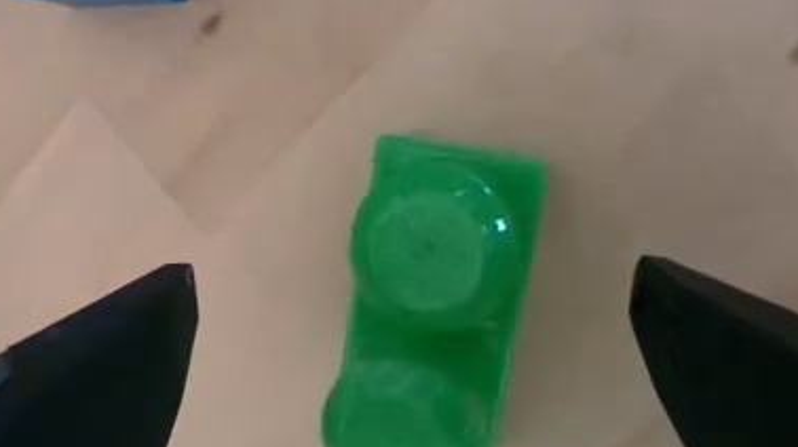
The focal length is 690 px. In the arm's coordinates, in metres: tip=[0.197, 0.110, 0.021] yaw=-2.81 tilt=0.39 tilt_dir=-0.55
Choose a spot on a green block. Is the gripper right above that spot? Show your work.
Green block: pixel (452, 209)
Where the gripper would land: (417, 293)
Error right in the picture ~ 0.006 m
Error up in the picture ~ 0.014 m
Picture right, in the arm's axes = (cos(yaw), sin(yaw)) = (cos(-2.81), sin(-2.81)) = (-0.946, -0.326)
Picture up, in the arm's axes = (-sin(yaw), cos(yaw)) = (0.326, -0.946)
Move = error right * picture right + error up * picture up = 0.006 * (-0.946, -0.326) + 0.014 * (0.326, -0.946) = (-0.001, -0.015) m
Goal = tip + move = (0.197, 0.110) + (-0.001, -0.015) = (0.196, 0.095) m
Distance to move = sqrt((-0.001)**2 + (-0.015)**2) = 0.015 m
Lined up (within 0.02 m)? 0.015 < 0.02, so yes
